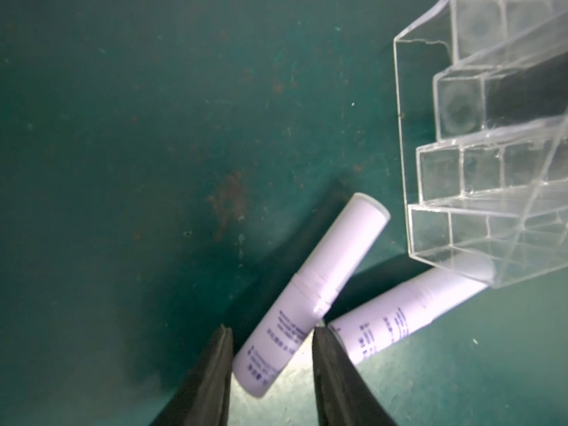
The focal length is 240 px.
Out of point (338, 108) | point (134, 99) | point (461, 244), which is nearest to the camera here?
point (134, 99)

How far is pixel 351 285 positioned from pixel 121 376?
0.314 feet

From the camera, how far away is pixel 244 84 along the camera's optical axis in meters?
0.09

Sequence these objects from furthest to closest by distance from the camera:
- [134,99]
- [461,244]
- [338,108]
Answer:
[461,244] → [338,108] → [134,99]

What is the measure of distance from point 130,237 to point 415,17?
0.14 meters

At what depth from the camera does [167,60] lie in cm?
8.0

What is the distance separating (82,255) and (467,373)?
0.615 ft

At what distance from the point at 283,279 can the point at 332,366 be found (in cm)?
3.5

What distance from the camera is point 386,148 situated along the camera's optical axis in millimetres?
108

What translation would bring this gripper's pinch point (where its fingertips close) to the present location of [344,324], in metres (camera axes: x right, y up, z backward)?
(0.028, 0.006, -0.001)

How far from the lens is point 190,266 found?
0.09 m

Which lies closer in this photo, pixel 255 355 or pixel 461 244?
pixel 255 355

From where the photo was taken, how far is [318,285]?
0.301 feet

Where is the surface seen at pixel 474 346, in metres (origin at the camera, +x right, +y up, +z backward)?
(0.101, -0.067, -0.134)

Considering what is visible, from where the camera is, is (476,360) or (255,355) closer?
(255,355)

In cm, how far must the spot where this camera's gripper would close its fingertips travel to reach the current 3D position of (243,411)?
3.1

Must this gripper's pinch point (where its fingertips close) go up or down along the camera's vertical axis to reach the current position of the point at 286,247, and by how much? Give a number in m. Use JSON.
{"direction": "up", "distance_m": 0.034}

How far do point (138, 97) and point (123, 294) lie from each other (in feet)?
0.21

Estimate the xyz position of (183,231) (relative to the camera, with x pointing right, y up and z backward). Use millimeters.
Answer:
(-37, -6, -87)

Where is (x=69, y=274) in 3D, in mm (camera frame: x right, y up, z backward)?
(-72, -19, -78)

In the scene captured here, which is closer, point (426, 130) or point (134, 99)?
point (134, 99)

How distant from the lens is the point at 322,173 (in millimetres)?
100

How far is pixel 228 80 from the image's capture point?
86mm

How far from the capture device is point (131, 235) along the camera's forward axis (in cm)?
8.2

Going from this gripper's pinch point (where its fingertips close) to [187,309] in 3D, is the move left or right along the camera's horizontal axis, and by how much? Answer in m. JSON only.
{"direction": "left", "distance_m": 0.032}

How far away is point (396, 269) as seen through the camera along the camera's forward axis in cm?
11.6

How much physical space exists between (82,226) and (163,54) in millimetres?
61
